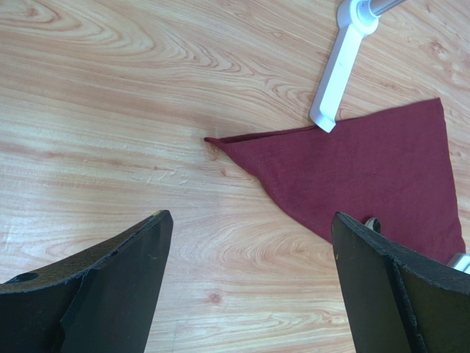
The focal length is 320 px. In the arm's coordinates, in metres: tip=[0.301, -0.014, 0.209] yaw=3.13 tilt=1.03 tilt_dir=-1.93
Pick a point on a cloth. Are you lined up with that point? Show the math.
Cloth: pixel (368, 170)
Going straight down, the gripper lands at: (154, 208)
Gap right in the picture ≈ 0.317 m
Gap up in the picture ≈ 0.057 m
Picture right, in the arm's axes = (cos(yaw), sin(yaw)) = (cos(3.13), sin(3.13)) = (-1.000, 0.012)
Picture up, in the arm's axes = (-sin(yaw), cos(yaw)) = (-0.012, -1.000)
Move = gap right × picture right + gap up × picture up = 0.317 × (-1.000, 0.012) + 0.057 × (-0.012, -1.000) = (-0.318, -0.053) m
New position = tip + move = (0.301, -0.014) + (-0.318, -0.053) = (-0.017, -0.067) m
Distance to move = √((-0.318)² + (-0.053)²) = 0.322 m
Lined up (within 0.02 m)? 0.322 ≥ 0.02, so no
